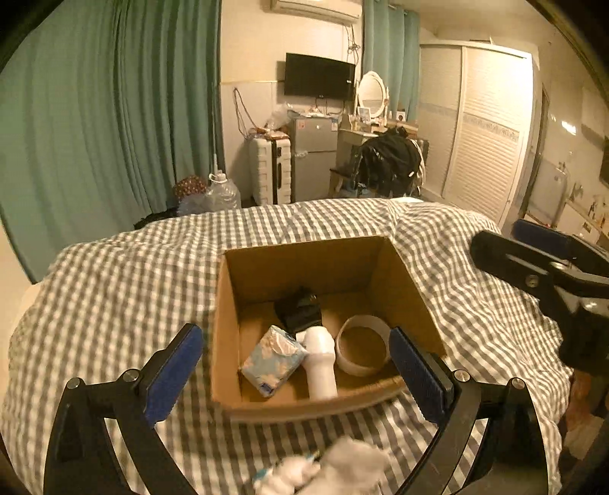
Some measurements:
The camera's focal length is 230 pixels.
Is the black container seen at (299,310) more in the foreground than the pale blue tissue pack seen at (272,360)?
No.

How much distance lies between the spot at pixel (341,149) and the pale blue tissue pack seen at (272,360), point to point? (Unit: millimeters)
2201 mm.

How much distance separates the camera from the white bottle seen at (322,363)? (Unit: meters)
0.254 m.

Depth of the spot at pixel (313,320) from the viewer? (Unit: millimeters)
290 mm.

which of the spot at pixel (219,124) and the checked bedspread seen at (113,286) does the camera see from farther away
The spot at pixel (219,124).

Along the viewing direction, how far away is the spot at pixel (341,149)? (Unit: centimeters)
204.4 cm.

